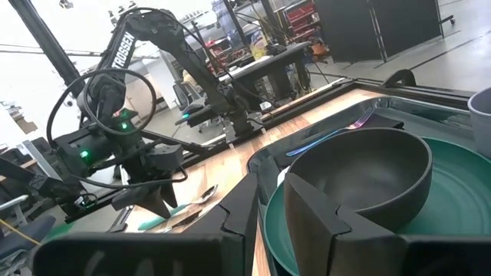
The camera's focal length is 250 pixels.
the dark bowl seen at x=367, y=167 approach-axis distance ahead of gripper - 19cm
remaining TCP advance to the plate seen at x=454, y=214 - 11cm
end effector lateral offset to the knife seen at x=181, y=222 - 14cm left
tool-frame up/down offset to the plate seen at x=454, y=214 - 10cm down
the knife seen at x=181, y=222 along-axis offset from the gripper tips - 30cm
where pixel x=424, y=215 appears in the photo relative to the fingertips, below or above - Below
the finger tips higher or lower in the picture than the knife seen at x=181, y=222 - Higher
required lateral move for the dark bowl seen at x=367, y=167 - Right
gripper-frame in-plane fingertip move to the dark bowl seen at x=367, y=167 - 15cm right, then 9cm down
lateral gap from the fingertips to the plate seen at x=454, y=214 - 20cm right
